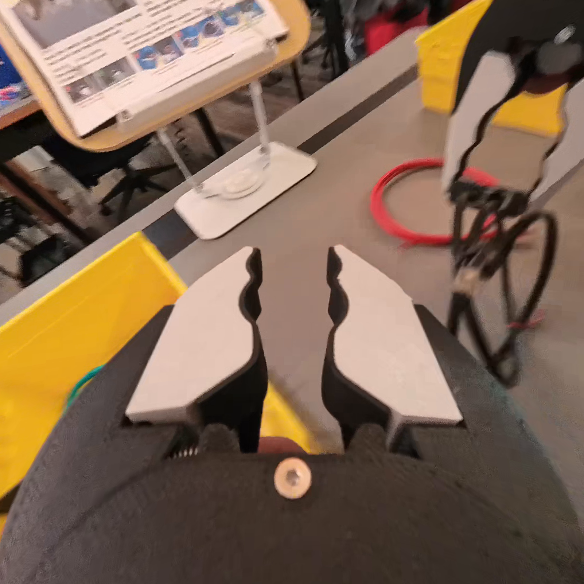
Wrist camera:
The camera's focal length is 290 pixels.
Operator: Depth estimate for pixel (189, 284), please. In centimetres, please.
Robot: Approximately 39.9 cm
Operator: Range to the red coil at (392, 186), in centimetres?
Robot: Approximately 39.5 cm
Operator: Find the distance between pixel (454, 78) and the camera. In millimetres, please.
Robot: Approximately 405 mm
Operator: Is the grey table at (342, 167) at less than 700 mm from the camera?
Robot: Yes
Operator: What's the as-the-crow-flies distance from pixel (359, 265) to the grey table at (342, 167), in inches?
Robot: Approximately 15.4 in
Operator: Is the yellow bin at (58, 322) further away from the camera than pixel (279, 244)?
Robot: No
